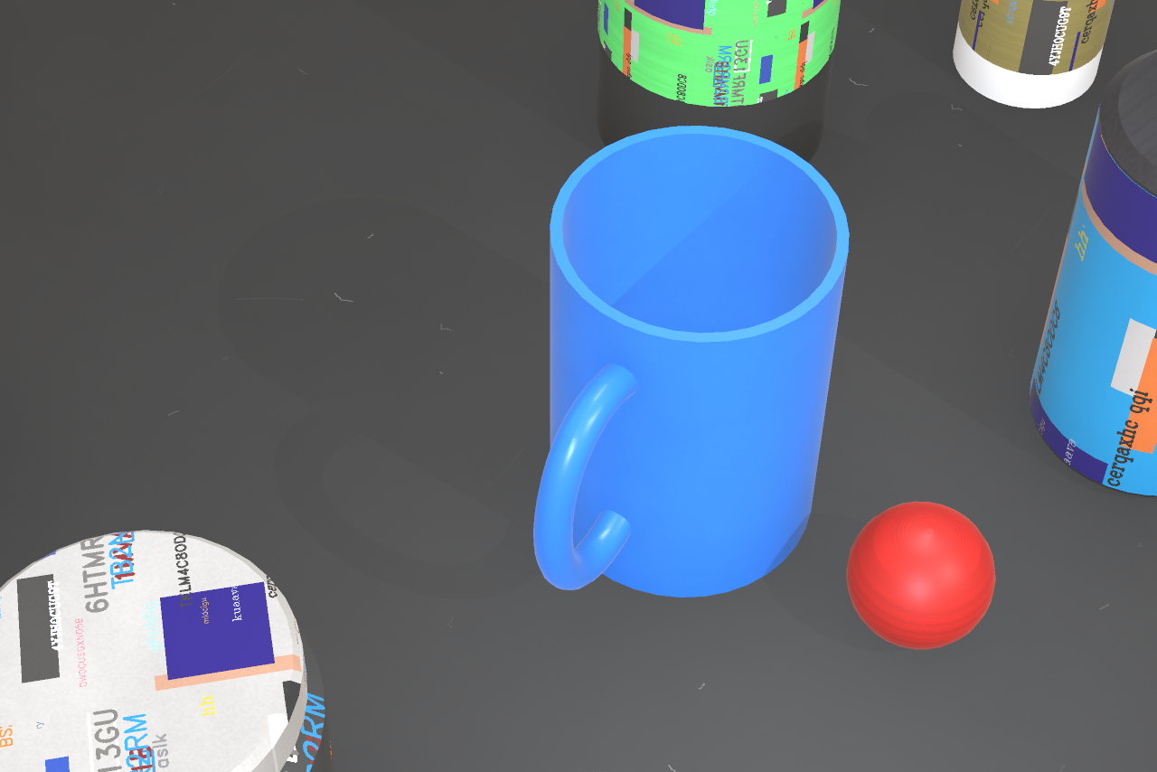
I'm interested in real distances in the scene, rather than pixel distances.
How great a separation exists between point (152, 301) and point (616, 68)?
161 millimetres

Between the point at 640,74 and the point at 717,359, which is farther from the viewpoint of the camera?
the point at 640,74

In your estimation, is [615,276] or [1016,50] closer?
[615,276]

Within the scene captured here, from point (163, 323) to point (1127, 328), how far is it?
0.288 metres

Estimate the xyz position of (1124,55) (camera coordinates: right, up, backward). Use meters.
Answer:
(0.186, 0.113, -0.785)

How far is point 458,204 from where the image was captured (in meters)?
0.737

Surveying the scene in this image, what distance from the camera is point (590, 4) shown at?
80.0 centimetres

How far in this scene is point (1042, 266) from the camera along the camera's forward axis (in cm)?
72.2

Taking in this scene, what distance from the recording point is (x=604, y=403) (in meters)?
0.564

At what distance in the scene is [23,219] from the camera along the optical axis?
0.731m

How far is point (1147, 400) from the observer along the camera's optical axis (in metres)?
0.628

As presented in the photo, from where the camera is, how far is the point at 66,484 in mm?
663

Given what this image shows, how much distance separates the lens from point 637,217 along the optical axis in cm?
62.3

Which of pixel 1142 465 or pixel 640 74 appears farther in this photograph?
pixel 640 74

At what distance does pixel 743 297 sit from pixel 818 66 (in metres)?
0.107

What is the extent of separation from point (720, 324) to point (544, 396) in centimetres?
6.2

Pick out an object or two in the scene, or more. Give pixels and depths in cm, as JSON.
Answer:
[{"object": "ball", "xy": [920, 575], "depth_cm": 60.1}]

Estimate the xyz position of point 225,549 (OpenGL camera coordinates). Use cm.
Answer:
(-7.8, -3.6, -50.9)
